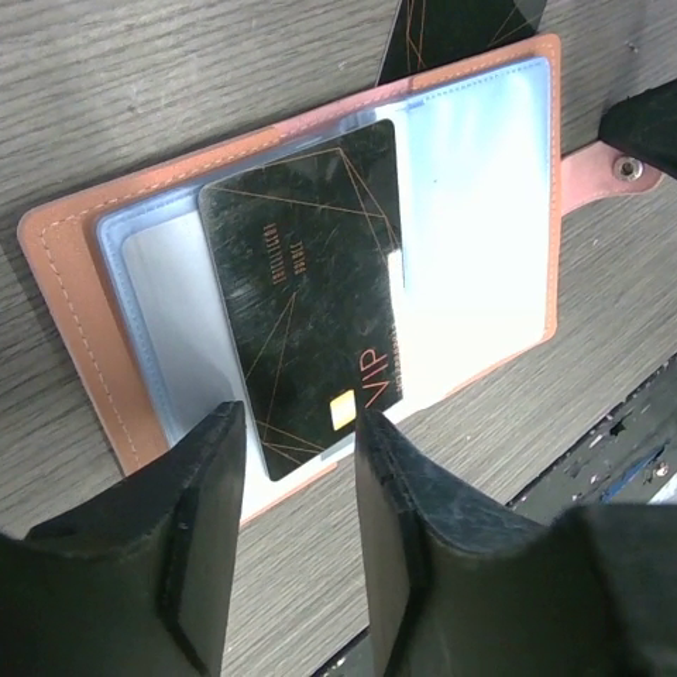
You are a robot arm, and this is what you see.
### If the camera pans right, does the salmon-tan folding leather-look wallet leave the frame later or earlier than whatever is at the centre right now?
Earlier.

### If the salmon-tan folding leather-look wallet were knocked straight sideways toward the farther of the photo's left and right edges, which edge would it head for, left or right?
Right.

